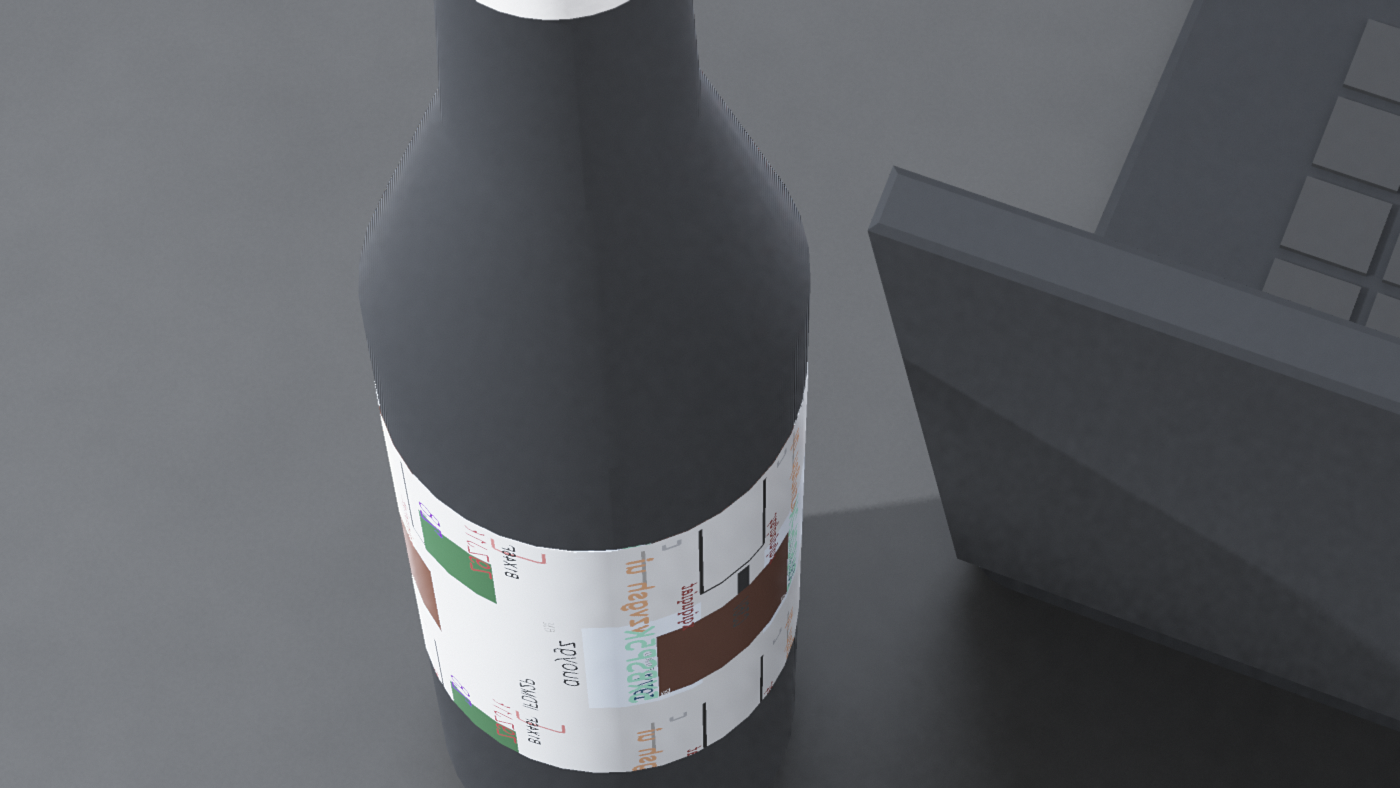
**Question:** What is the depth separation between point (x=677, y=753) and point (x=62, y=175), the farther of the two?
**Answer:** About 10.5 centimetres

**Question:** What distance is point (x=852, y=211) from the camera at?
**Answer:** About 59.3 centimetres

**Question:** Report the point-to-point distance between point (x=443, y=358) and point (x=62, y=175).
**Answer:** About 21.5 centimetres

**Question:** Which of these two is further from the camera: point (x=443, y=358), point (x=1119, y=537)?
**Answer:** Point (x=1119, y=537)

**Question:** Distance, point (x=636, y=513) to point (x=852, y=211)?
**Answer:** About 18.2 centimetres

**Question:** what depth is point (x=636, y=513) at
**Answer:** About 42.1 centimetres

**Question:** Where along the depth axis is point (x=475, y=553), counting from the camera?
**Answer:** About 43.9 centimetres

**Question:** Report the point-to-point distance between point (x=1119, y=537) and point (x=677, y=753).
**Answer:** About 7.7 centimetres

